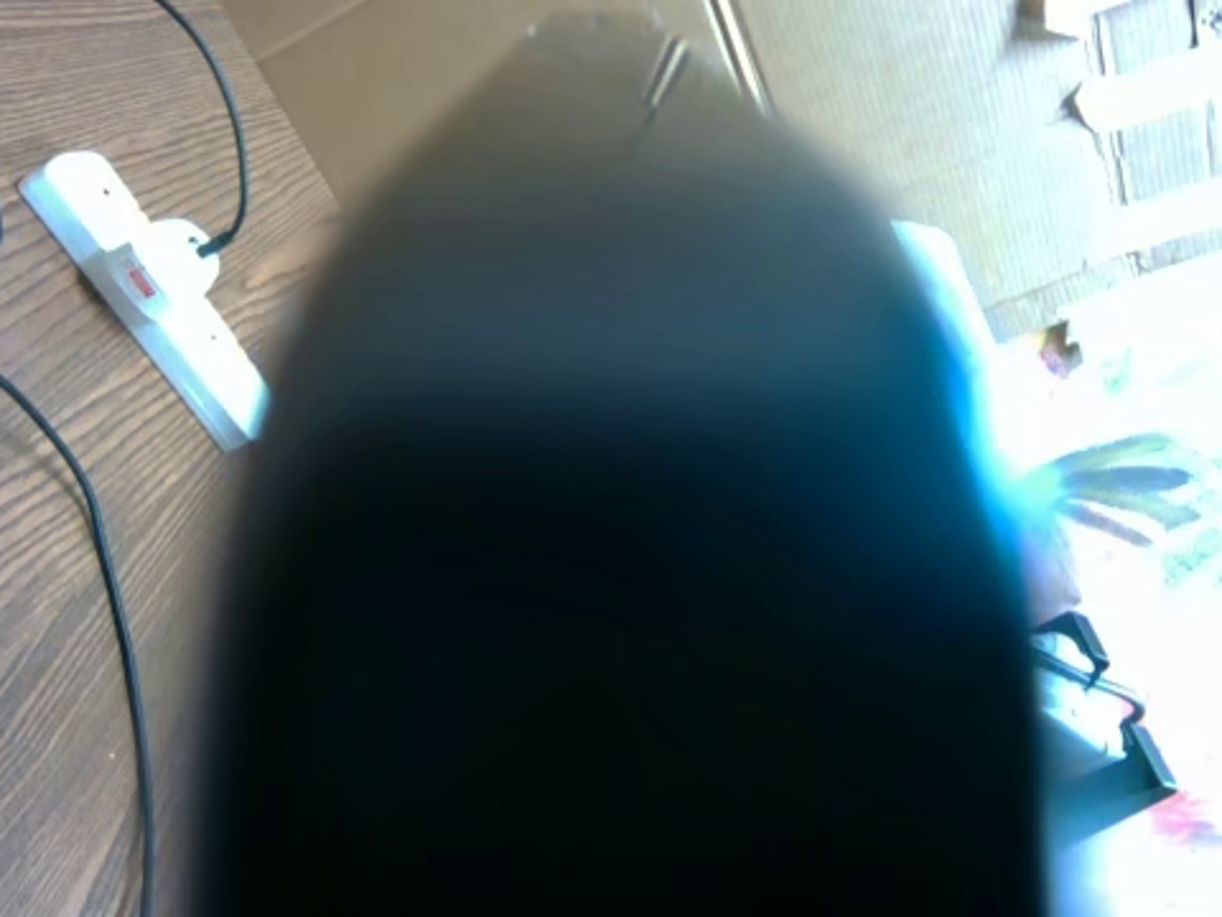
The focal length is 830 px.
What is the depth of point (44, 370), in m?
0.452
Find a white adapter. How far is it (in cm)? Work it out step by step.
Pixel: (141, 263)
Edges: (123, 320), (203, 257)
Size in the image = √((203 − 123)² + (320 − 257)²) = 102 px
Real size ≈ 6.4 cm
Distance from the camera = focal length × real size ÷ size in the image = 830 × 6.4 ÷ 102 = 52.1 cm
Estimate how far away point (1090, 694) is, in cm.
39.9
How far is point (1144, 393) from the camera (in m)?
0.986
